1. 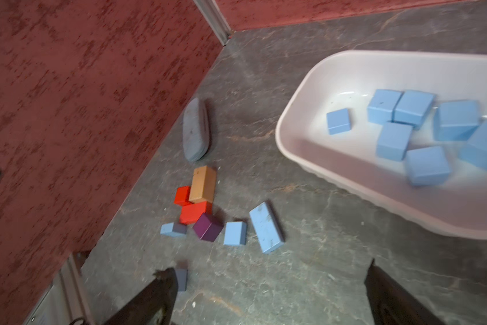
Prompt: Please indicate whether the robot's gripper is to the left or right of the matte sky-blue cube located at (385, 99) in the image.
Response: Left.

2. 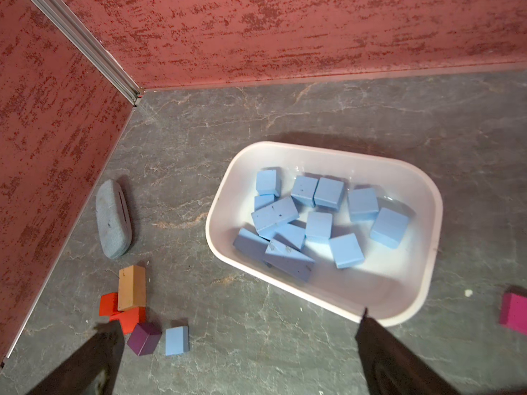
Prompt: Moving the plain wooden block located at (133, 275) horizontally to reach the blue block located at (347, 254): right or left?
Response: Right.

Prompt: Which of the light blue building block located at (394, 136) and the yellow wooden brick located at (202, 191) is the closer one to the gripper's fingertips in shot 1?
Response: The light blue building block.

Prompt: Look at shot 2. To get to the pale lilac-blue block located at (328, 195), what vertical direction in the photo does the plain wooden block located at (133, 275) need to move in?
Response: Up.

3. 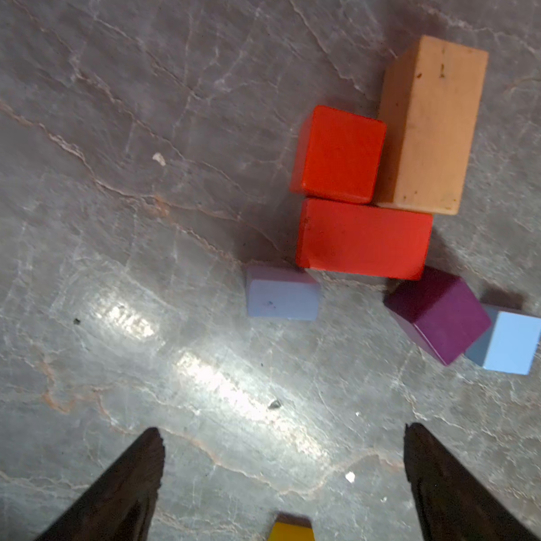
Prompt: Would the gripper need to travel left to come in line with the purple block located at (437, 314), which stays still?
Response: No.

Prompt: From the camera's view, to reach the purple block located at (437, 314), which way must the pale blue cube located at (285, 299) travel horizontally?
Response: Right.

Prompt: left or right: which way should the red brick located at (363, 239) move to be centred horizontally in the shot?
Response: Left.

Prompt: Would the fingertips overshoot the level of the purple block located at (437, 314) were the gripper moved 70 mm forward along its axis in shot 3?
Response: Yes.

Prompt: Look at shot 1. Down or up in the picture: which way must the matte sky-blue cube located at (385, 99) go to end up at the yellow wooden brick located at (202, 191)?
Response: Down.

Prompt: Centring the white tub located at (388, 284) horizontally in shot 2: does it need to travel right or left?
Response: Left.

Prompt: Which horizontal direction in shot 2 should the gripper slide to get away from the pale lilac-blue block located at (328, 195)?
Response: Left.

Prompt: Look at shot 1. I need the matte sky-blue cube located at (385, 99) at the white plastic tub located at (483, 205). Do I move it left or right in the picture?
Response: Right.

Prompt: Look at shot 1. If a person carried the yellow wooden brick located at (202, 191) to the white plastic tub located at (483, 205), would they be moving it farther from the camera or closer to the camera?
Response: Closer.

